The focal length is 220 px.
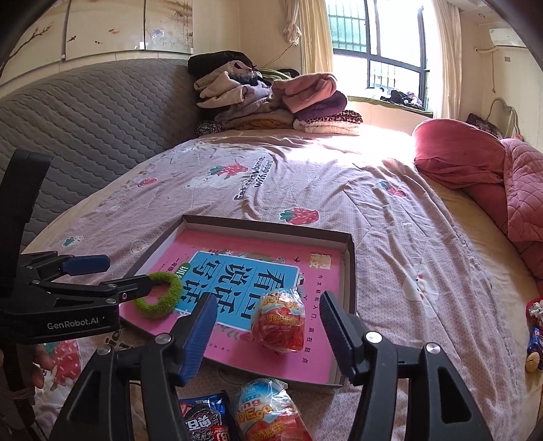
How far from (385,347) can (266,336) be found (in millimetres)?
133

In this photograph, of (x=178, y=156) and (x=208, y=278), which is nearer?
(x=208, y=278)

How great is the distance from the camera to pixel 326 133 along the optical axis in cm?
104.1

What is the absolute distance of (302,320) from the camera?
18.7 cm

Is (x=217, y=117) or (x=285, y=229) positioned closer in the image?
(x=285, y=229)

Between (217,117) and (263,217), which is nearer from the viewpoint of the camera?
(263,217)

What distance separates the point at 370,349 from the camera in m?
0.066

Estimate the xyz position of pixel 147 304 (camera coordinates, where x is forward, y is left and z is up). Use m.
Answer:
(0.223, 0.158, -0.102)

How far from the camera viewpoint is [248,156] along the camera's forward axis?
0.686 meters

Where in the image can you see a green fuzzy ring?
[159,296]

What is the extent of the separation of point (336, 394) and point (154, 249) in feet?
1.070

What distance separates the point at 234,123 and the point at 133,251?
1076 millimetres

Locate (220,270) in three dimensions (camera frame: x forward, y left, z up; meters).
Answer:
(0.295, 0.072, -0.071)

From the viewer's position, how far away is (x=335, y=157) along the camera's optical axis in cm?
65.1

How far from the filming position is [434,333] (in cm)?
17.8

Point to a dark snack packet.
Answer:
(205, 426)

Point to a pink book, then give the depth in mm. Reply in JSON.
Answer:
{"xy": [237, 248], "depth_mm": 336}

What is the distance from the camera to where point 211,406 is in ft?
0.411

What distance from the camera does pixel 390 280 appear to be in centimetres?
26.3

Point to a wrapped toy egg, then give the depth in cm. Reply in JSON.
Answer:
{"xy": [279, 319], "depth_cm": 17.7}

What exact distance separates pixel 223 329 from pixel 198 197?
1.111 feet

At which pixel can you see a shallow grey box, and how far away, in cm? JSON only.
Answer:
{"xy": [349, 269], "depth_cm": 27.0}
